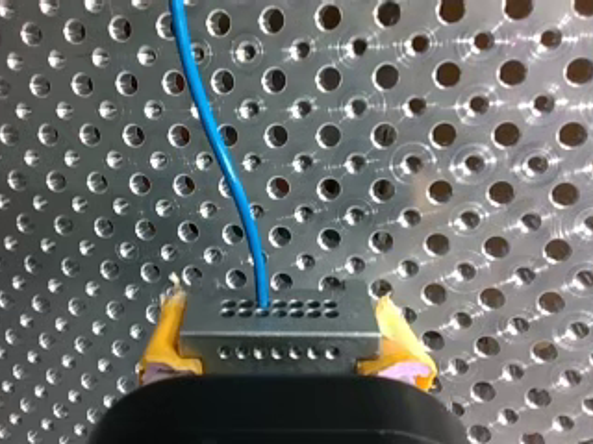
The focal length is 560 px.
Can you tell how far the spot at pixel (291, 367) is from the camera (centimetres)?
12.3
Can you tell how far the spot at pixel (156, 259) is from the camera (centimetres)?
24.0
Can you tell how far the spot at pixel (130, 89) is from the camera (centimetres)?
22.4
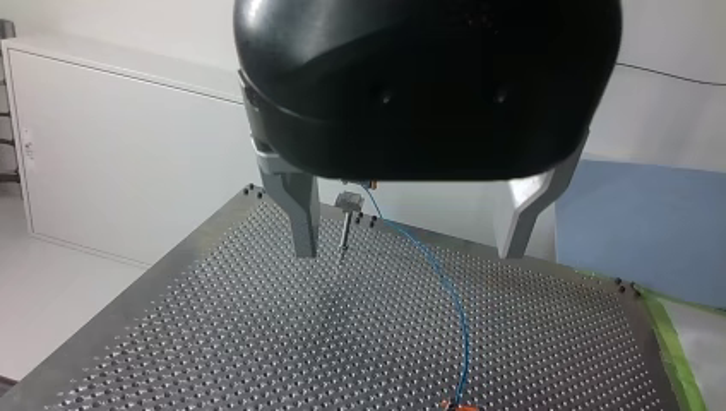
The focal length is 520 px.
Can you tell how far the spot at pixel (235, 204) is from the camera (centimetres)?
102.4
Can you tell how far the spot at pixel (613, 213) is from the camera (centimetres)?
125.8
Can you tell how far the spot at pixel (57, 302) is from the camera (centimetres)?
165.8
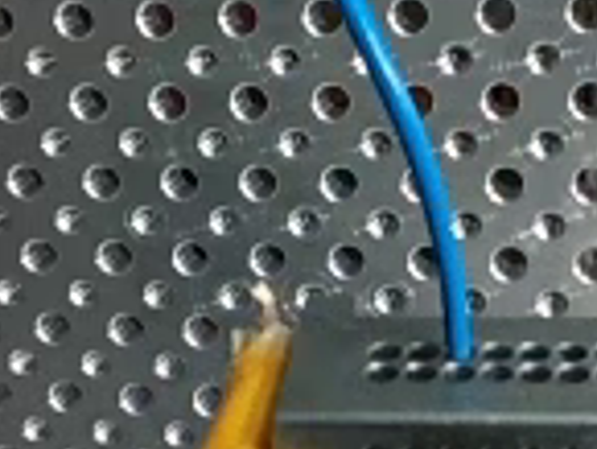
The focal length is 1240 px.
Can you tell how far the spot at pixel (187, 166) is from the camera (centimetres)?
30.6
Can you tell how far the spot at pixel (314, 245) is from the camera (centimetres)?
30.3
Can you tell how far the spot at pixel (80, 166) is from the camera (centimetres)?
31.4
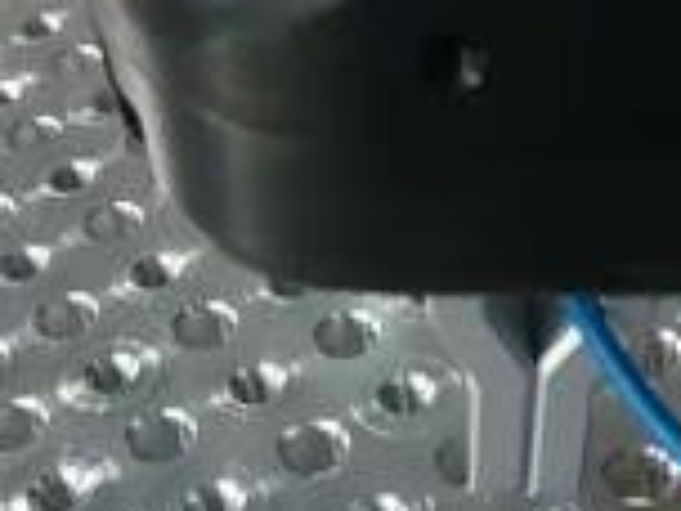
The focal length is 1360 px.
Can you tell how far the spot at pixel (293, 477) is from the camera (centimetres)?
16.5
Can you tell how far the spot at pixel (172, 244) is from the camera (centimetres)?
20.0
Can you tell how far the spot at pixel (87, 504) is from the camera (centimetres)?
16.6
